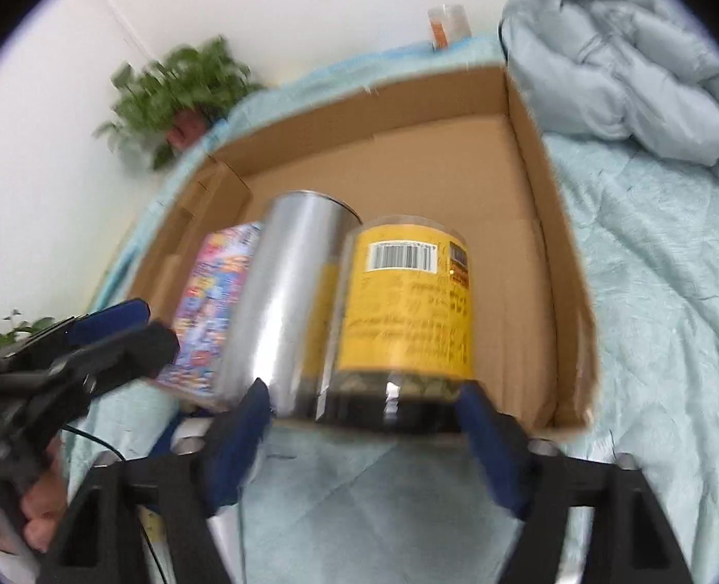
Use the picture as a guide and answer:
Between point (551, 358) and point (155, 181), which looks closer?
point (551, 358)

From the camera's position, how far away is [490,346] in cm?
19.6

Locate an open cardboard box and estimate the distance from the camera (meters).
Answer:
(543, 230), 0.213 meters

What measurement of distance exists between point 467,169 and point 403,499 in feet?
0.94

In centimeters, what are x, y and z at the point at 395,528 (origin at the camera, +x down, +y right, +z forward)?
(15.3, 2.3, 16.2)

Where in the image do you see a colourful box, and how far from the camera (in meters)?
(213,307), 0.283 meters

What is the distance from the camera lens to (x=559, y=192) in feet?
0.52

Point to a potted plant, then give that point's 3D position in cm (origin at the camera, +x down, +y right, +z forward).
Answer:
(183,91), at (-50.7, -44.6, 58.5)

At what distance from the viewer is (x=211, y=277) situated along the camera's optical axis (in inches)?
12.12

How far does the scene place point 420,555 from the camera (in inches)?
5.72

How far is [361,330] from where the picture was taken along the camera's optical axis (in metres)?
0.14

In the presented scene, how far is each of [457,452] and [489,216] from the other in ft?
0.61

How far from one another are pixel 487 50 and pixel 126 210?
1003 millimetres

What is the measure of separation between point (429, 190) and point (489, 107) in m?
0.15

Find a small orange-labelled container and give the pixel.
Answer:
(444, 26)

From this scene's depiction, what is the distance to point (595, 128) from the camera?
0.23 metres

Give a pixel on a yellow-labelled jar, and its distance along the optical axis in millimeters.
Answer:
(409, 302), 142 millimeters

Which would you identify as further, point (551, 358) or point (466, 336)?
point (551, 358)

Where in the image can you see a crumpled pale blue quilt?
(613, 48)

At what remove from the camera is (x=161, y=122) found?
640mm

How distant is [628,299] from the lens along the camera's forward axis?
0.16 metres

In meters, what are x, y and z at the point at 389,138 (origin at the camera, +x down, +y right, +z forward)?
(-0.190, 0.036, 0.358)
